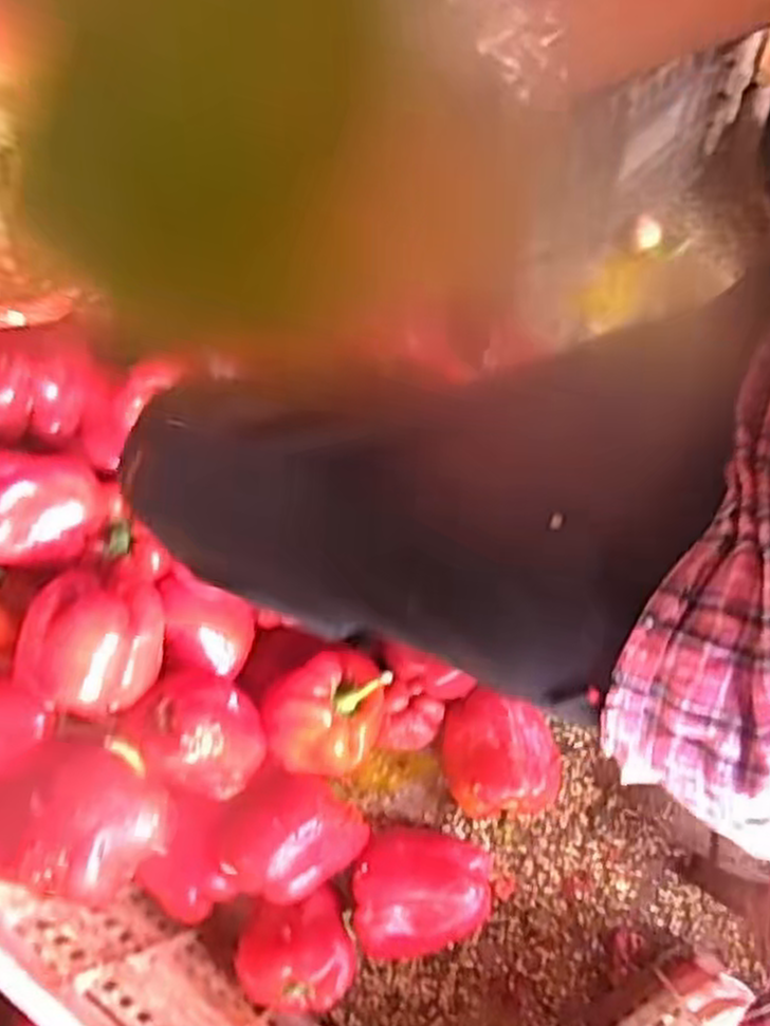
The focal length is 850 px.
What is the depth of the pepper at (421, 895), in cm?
76.7
